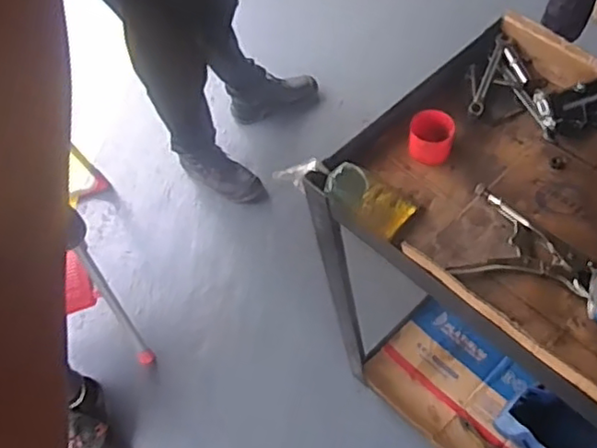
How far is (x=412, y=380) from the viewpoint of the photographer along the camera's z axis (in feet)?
4.87

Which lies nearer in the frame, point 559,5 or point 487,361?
point 487,361

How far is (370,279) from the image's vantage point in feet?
4.86

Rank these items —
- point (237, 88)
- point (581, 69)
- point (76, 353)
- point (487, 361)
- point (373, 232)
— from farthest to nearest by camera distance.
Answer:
1. point (237, 88)
2. point (76, 353)
3. point (487, 361)
4. point (581, 69)
5. point (373, 232)

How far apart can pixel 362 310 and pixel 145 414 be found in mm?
666

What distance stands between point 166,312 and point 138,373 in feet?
0.62

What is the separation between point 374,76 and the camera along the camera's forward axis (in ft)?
7.98

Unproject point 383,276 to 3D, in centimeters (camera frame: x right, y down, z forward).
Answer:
(21.1, 12.9, 148.1)

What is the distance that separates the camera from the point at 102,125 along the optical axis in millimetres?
2136

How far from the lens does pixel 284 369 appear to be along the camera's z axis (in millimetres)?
1649

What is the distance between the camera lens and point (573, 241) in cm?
80.1

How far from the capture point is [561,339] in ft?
2.35

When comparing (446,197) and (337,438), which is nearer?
(446,197)

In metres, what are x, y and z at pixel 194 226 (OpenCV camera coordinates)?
(-0.316, 0.013, 1.988)

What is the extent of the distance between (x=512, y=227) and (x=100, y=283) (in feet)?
3.85

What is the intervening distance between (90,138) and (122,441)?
998 mm

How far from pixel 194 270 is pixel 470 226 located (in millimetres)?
1206

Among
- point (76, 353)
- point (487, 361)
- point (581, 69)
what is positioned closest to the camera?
point (581, 69)

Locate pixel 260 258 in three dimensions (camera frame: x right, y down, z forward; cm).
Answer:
(-10.9, 10.7, 185.3)

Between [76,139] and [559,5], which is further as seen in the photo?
[76,139]

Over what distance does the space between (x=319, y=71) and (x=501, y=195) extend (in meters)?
1.61

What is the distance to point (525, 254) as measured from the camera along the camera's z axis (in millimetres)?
778

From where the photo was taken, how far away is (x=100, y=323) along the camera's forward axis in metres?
1.86
